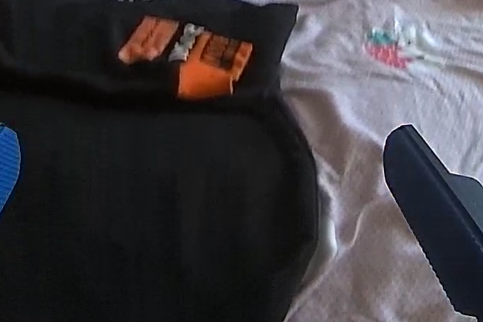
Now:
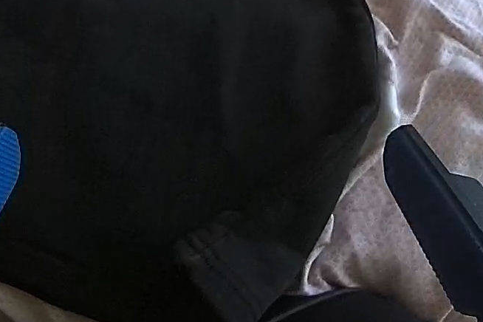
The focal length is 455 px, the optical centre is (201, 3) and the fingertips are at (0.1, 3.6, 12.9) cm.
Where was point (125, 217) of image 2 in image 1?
out of view
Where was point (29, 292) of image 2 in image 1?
out of view
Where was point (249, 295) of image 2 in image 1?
out of view
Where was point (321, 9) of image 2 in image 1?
[269, 156]
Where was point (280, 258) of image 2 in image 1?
out of view
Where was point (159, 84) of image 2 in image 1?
[129, 235]
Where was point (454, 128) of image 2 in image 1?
[388, 251]
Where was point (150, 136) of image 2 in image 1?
[124, 279]
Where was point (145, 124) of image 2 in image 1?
[119, 269]
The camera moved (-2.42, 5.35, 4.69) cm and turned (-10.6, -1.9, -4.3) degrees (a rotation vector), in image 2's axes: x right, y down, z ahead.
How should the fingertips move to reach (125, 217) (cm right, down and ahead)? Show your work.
In image 1: out of view, so can't triangulate
Estimated depth ≈ 20.3 cm
Right of the camera ≈ -3.7 cm
Down from the camera ≈ 10.5 cm
From the fingertips = (right, down, depth) − fingertips = (-3.7, 10.5, 20.3) − (0.1, 3.6, 12.9) = (-3.8, 6.9, 7.4) cm
Is that point where the fingertips would close? no
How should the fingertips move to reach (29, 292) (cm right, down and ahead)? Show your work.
In image 1: out of view, so can't triangulate
Estimated depth ≈ 19.4 cm
Right of the camera ≈ -9.1 cm
Down from the camera ≈ 15.4 cm
From the fingertips = (right, down, depth) − fingertips = (-9.1, 15.4, 19.4) − (0.1, 3.6, 12.9) = (-9.2, 11.8, 6.5) cm
Is that point where the fingertips would close? no
